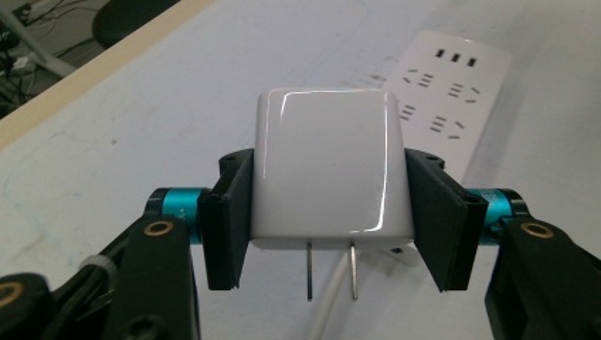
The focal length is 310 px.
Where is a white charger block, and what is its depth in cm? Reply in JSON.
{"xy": [332, 201], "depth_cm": 8.3}
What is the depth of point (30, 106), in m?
0.360
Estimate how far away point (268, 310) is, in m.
0.203
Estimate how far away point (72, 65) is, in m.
1.466
